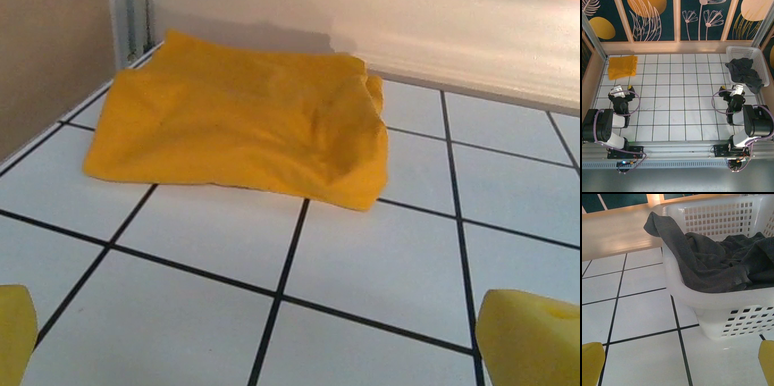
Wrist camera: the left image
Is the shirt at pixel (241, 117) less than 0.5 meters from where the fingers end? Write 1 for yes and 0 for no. 1
